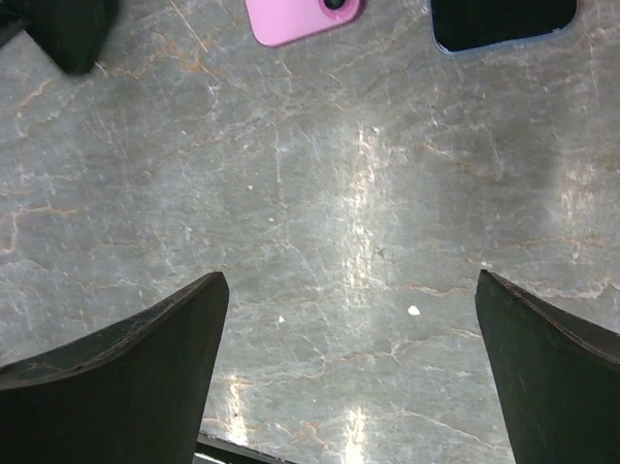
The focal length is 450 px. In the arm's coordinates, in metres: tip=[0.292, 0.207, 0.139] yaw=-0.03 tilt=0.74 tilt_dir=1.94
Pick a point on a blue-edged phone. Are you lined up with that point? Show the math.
Blue-edged phone: at (487, 13)
Spot straight below the gripper: (424, 216)
Offset right in the picture: about 0.033 m
Offset up in the picture: about 0.108 m
Picture right, in the arm's axes = (cos(yaw), sin(yaw)) = (cos(-0.03), sin(-0.03)) = (1.000, -0.030)
Picture up, in the arm's axes = (-sin(yaw), cos(yaw)) = (0.030, 1.000)
Move = offset right * picture right + offset up * picture up = 0.033 * (1.000, -0.030) + 0.108 * (0.030, 1.000) = (0.036, 0.107) m
Goal = tip + move = (0.292, 0.207) + (0.036, 0.107) = (0.328, 0.314) m
Length of the move = sqrt(0.036^2 + 0.107^2) = 0.113 m
Lined up (within 0.02 m)? 0.113 >= 0.02, so no
